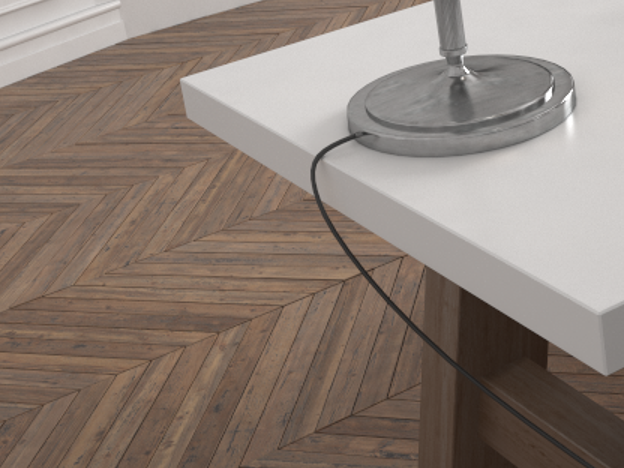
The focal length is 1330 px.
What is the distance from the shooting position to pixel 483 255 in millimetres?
1235

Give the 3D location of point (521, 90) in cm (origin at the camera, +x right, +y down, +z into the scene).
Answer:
(24, -16, 149)

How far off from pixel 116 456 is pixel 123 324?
48cm

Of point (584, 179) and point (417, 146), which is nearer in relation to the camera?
point (584, 179)

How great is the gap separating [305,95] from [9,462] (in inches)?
42.9

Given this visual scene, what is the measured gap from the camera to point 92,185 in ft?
11.8

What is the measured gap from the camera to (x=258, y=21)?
478cm

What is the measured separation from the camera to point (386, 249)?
2954 millimetres

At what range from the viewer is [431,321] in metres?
2.05

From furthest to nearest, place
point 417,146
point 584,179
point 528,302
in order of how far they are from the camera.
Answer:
point 417,146 > point 584,179 > point 528,302

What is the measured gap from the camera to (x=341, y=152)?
4.92ft

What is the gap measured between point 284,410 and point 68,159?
1571 mm

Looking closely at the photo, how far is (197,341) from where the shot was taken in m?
2.74

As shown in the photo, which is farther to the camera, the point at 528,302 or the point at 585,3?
the point at 585,3

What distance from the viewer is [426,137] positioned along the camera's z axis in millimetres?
1436

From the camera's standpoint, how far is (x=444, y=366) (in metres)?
2.04

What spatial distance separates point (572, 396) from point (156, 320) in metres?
1.14

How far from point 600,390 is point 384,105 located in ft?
3.29

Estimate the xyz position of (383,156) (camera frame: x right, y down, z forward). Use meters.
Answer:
(0.08, -0.08, 1.47)

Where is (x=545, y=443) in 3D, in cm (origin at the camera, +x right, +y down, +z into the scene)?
(33, 29, 191)

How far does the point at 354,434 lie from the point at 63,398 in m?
0.61

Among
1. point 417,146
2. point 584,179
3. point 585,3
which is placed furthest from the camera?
point 585,3
